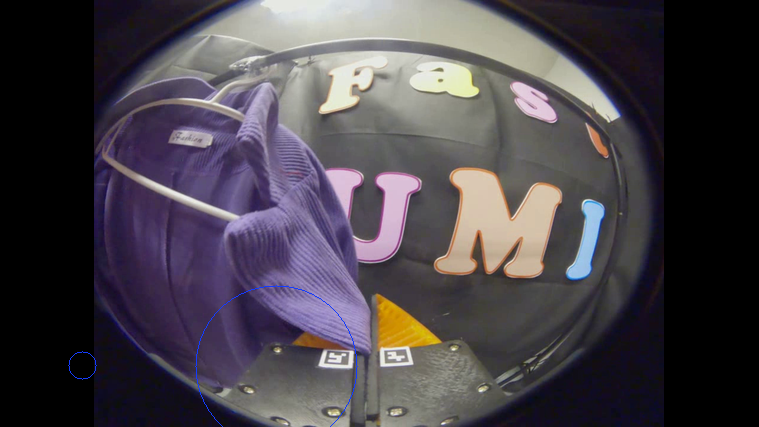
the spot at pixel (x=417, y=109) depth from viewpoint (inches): 19.9
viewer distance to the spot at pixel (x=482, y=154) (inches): 16.9
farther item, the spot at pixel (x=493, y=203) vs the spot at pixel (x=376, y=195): spot at pixel (x=376, y=195)
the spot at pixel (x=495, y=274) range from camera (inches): 16.1
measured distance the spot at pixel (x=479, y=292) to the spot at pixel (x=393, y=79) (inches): 33.6
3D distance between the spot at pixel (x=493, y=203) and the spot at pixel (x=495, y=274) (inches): 8.3
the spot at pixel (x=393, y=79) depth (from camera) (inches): 21.7
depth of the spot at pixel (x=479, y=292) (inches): 16.4
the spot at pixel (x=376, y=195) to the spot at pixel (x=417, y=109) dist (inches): 13.4
